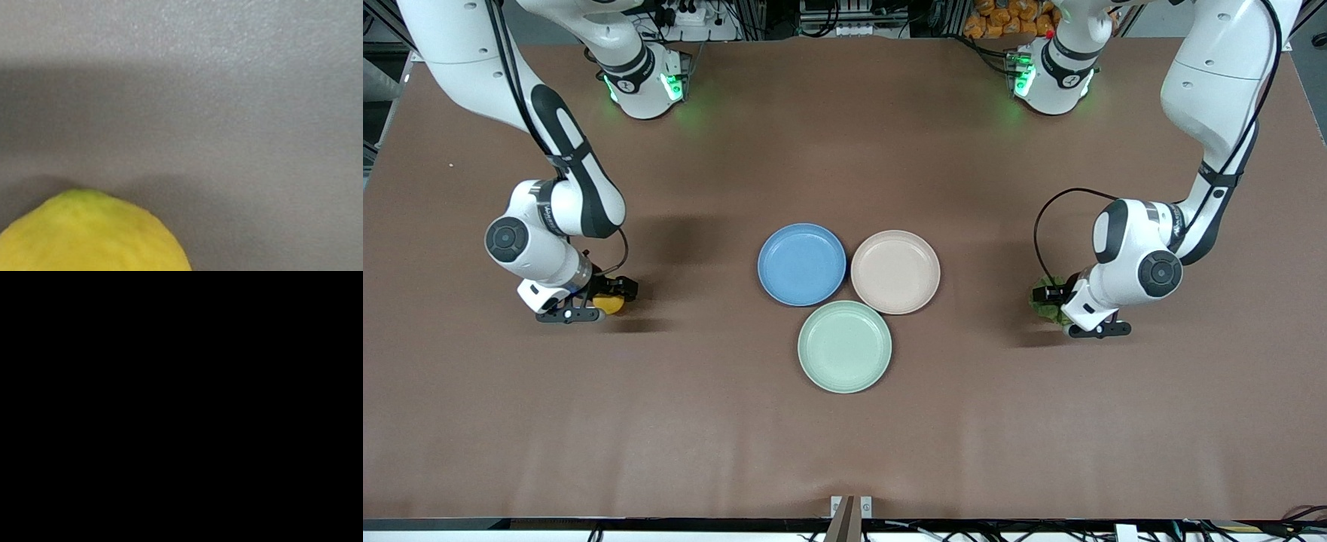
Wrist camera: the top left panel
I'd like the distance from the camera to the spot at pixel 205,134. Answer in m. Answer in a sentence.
It's roughly 0.150 meters from the lens.
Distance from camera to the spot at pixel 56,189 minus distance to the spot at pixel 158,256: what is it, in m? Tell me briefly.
0.026 meters farther.
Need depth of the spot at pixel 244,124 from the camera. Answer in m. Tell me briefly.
Approximately 0.151 meters.
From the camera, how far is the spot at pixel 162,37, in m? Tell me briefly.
Around 0.143 meters.
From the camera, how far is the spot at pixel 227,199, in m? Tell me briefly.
About 0.154 meters.
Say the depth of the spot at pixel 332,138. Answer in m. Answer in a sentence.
It's roughly 0.156 meters from the lens.
